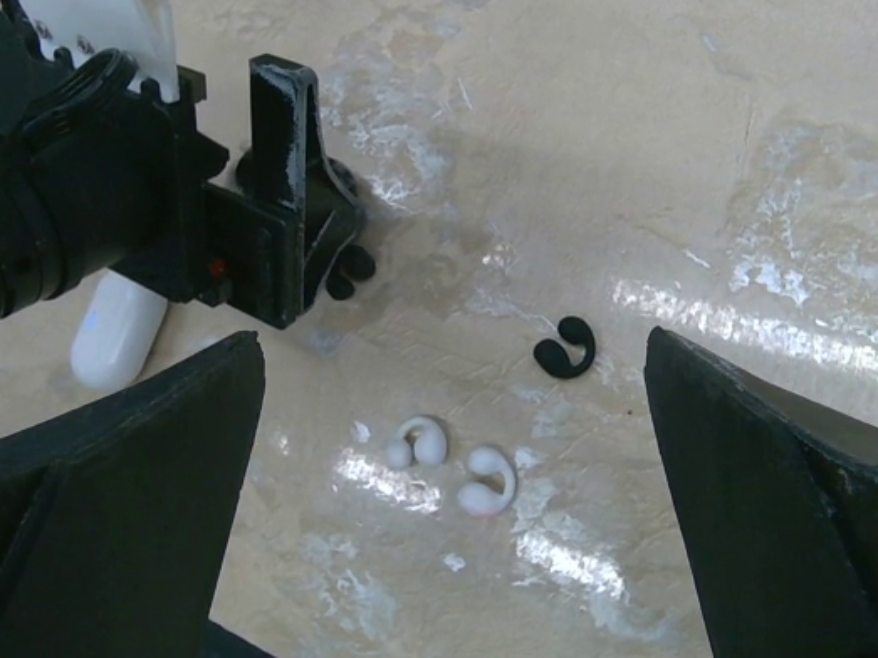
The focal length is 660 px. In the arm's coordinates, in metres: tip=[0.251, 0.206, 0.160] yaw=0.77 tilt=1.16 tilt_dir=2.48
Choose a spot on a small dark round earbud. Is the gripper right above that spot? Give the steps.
Small dark round earbud: pixel (573, 329)
Spot straight below the gripper: (558, 392)
Error right in the image ~ 0.008 m
Error up in the image ~ 0.026 m
Image right, in the arm's axes = (cos(yaw), sin(yaw)) = (cos(0.77), sin(0.77)) = (0.718, 0.696)
Image up, in the arm's axes = (-sin(yaw), cos(yaw)) = (-0.696, 0.718)
Move = error right * image right + error up * image up = 0.008 * (0.718, 0.696) + 0.026 * (-0.696, 0.718) = (-0.012, 0.024) m
Goal = tip + move = (0.251, 0.206) + (-0.012, 0.024) = (0.239, 0.230) m
Length of the move = sqrt((-0.012)**2 + 0.024**2) = 0.027 m
Lined up (within 0.02 m)? 0.027 >= 0.02, so no
